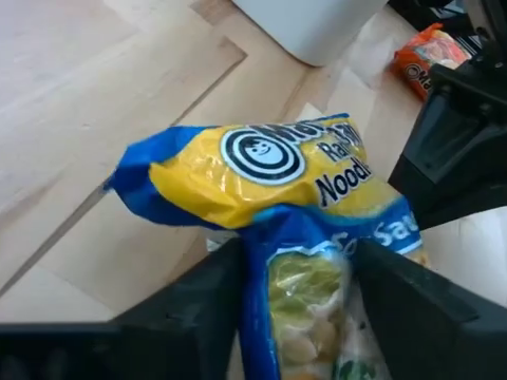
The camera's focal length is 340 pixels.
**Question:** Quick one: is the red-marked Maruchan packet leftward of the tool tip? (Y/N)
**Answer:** N.

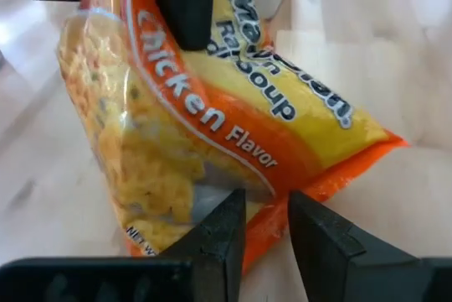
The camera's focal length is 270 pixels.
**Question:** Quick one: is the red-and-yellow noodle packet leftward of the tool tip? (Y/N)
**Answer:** Y.

